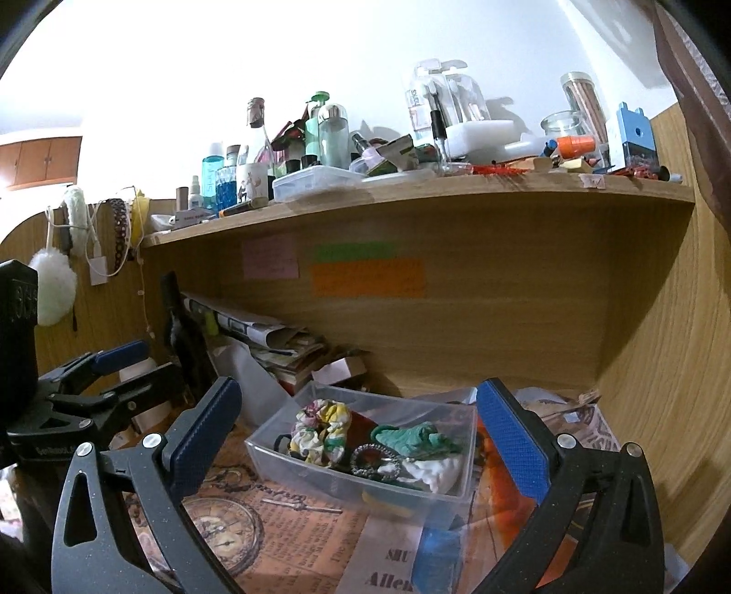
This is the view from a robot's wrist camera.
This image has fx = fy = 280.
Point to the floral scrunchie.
(320, 432)

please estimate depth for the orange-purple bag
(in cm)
Orange-purple bag not visible

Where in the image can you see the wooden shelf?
(434, 192)

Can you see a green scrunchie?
Yes

